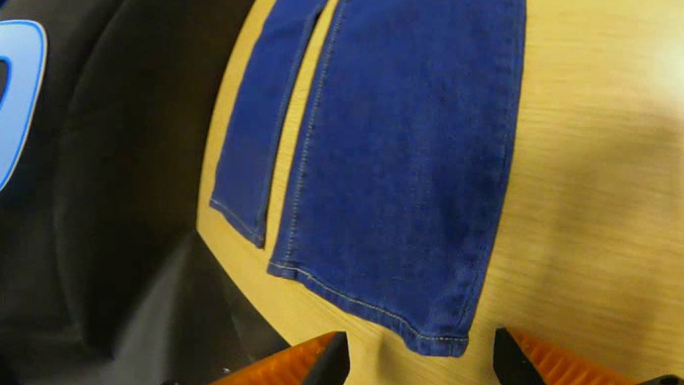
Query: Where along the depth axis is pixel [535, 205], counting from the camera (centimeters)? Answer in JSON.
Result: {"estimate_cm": 11.5}
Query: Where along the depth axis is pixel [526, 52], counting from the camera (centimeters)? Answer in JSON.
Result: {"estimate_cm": 12.0}
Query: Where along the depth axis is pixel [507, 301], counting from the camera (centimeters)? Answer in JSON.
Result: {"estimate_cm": 12.1}
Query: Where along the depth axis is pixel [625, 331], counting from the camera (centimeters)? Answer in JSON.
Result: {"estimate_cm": 7.6}
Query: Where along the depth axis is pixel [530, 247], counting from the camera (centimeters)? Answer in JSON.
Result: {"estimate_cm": 11.5}
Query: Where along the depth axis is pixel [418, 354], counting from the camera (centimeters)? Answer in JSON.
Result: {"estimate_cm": 15.2}
